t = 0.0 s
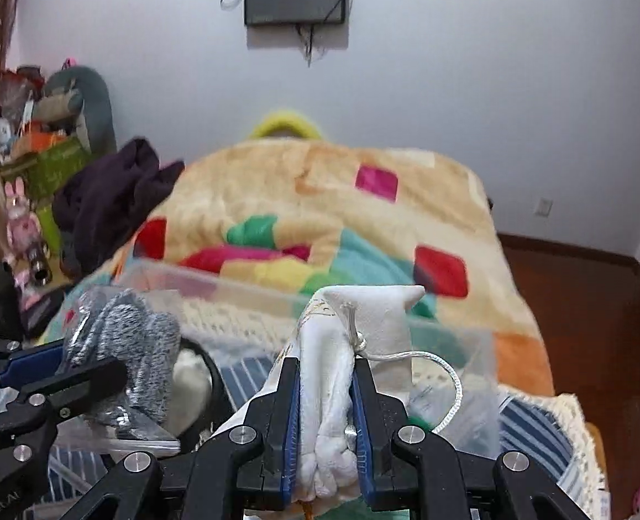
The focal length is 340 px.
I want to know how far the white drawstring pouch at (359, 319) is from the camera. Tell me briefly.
Around 5.3 inches.
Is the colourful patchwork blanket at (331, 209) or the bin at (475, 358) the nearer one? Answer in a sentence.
The nearer one is the bin.
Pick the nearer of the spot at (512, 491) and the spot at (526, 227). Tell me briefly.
The spot at (512, 491), I think.
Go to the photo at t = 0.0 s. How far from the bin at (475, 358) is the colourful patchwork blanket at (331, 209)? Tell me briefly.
16.2 inches or so.
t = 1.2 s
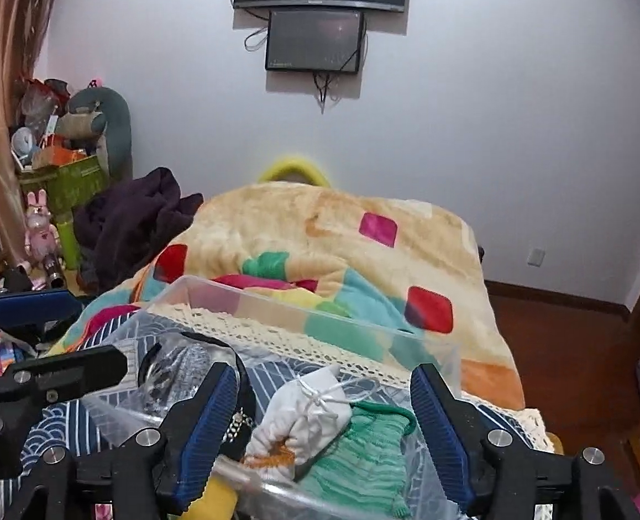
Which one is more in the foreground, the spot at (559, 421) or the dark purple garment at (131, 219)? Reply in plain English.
The dark purple garment at (131, 219), by the look of it.
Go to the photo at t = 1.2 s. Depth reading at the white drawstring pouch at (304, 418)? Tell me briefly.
Depth: 7.5 inches.
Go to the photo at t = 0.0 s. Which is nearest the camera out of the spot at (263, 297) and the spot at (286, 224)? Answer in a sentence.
The spot at (263, 297) is in front.
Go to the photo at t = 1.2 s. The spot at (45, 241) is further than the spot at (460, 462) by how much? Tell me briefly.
Around 30.9 inches deeper.
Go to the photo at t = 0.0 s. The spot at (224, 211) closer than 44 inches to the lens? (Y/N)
Y
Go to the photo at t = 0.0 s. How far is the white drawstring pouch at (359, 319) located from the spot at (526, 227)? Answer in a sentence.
I get 68.6 inches.
